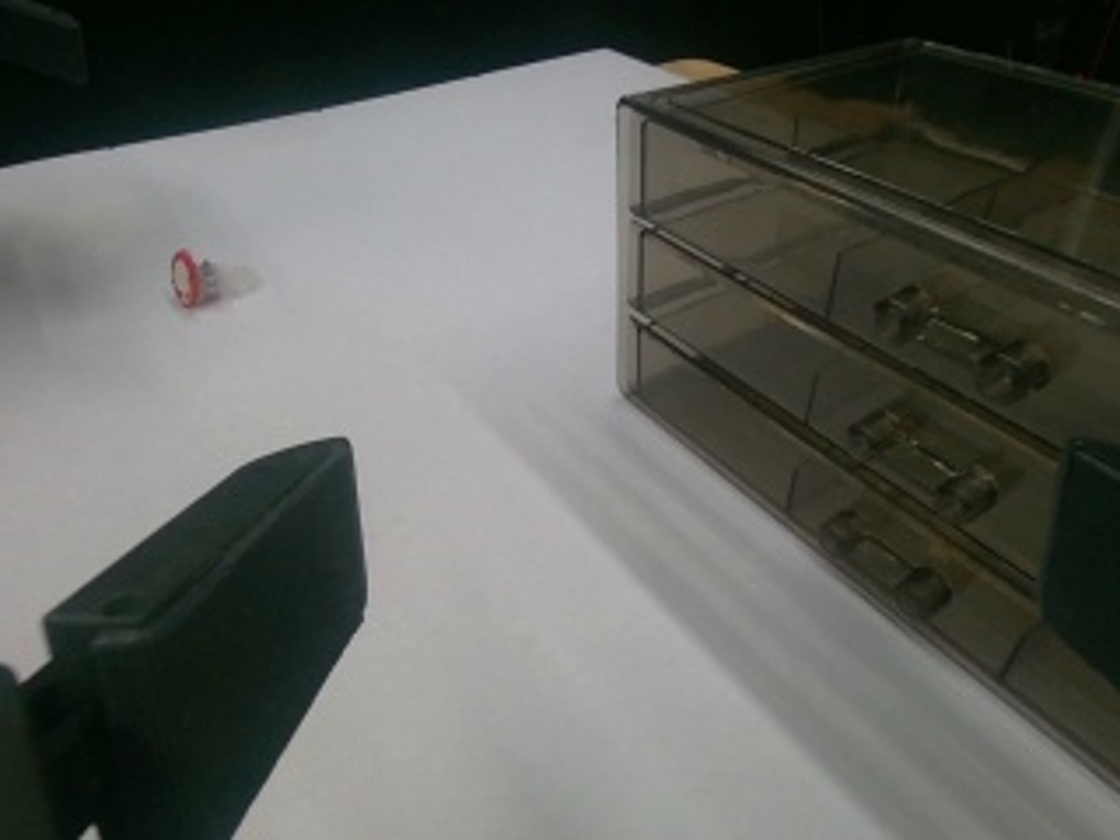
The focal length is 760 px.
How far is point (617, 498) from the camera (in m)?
0.239
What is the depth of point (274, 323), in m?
0.318
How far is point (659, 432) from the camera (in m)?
0.263
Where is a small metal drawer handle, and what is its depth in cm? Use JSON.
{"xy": [1009, 362], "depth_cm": 14.2}
